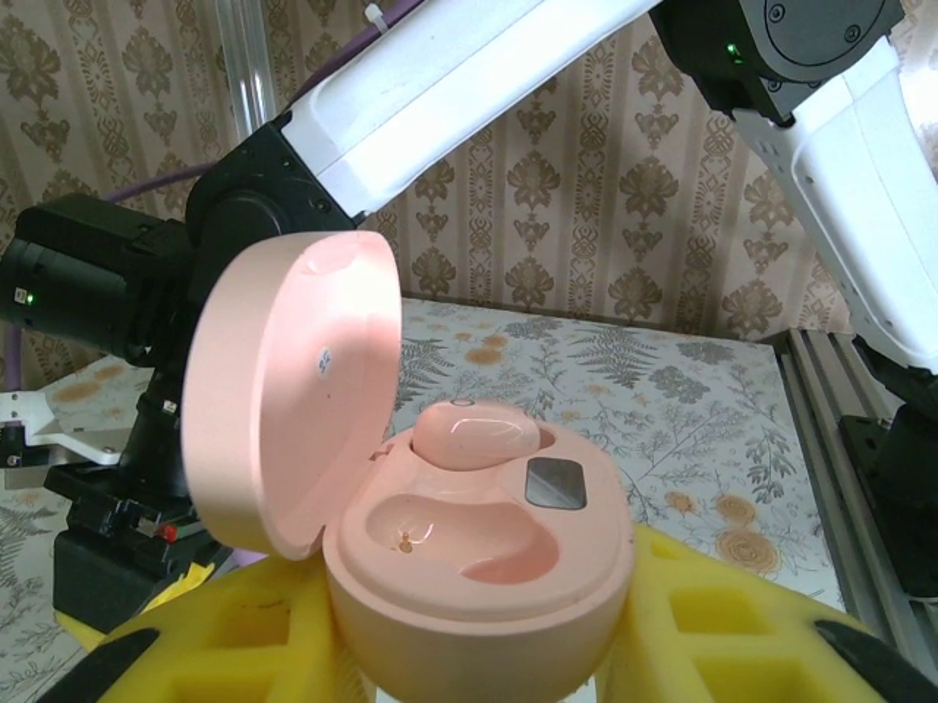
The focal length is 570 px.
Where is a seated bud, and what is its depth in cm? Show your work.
Location: (472, 437)
Opposite edges: (413, 432), (542, 440)
Apparent span = √((542 - 413)² + (440 - 432)²) = 129 px
Actual span ≈ 2.1 cm
Depth = focal length × actual span / apparent span = 570 × 2.1 / 129 = 9.3 cm
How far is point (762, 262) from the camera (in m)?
0.672
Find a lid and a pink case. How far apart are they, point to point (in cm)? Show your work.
Lid: at (286, 388), depth ≈ 6.8 cm
Pink case: at (469, 585), depth ≈ 6.0 cm
Gap across the image ≈ 3.0 cm
Depth gap = 6.8 - 6.0 = 0.8 cm
Total distance = √(gap across the image² + depth gap²) = √(3.0² + 0.8²) = 3.1 cm
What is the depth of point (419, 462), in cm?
8.7
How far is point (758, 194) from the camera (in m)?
0.643
